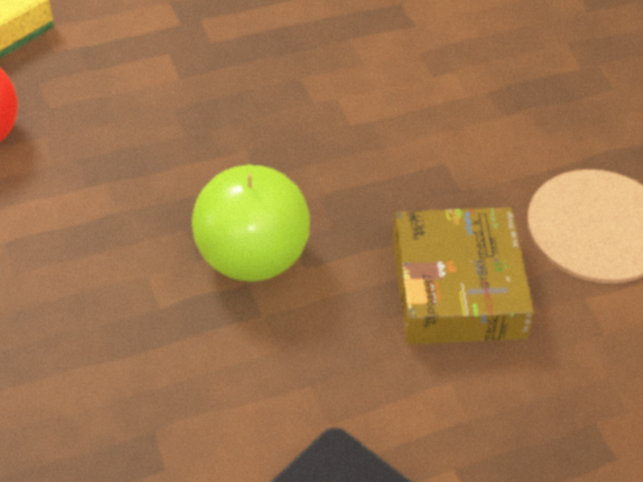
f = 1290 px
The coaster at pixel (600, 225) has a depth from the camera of 85.4 centimeters.
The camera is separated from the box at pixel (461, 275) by 79.3 centimeters.
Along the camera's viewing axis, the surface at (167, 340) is 79.3 centimeters out.
